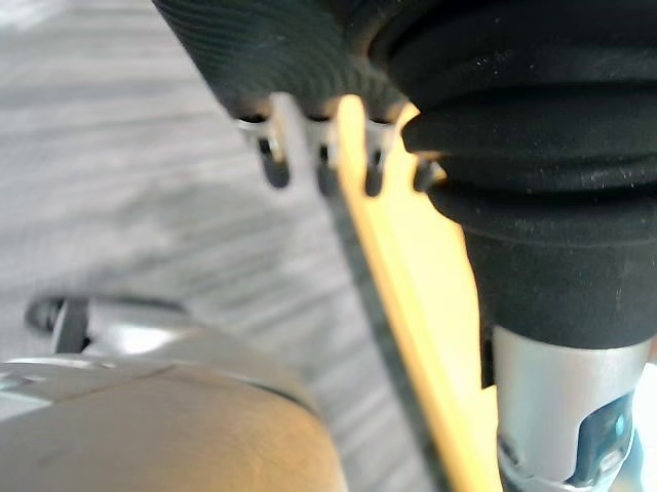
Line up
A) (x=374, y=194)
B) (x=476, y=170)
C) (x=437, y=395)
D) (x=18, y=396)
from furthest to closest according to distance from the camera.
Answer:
(x=437, y=395) > (x=374, y=194) > (x=18, y=396) > (x=476, y=170)

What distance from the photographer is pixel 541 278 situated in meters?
0.064

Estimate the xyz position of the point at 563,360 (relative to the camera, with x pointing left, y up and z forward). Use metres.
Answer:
(-0.049, -0.023, 0.067)

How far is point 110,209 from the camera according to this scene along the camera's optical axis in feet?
1.515

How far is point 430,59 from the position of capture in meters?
0.062

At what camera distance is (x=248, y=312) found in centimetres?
53.6

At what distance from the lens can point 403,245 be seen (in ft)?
1.448

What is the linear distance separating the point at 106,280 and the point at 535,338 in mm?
539

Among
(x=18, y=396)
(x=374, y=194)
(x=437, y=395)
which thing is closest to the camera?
(x=18, y=396)

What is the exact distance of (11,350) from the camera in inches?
15.71

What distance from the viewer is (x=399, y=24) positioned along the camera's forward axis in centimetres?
6.3

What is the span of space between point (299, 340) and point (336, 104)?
0.510 meters

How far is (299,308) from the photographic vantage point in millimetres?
580

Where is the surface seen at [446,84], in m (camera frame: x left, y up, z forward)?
(-0.021, 0.034, 0.062)

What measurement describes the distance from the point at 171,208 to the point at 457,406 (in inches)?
20.95

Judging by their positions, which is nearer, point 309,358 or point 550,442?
point 550,442

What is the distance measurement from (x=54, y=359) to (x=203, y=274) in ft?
1.056

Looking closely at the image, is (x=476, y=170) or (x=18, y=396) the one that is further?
(x=18, y=396)

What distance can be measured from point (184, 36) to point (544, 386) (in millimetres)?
126

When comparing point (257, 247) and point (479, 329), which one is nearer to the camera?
point (479, 329)

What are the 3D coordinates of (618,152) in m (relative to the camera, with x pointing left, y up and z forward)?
(-0.043, 0.016, 0.048)

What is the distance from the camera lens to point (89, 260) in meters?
0.446

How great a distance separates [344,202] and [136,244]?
14.78 inches
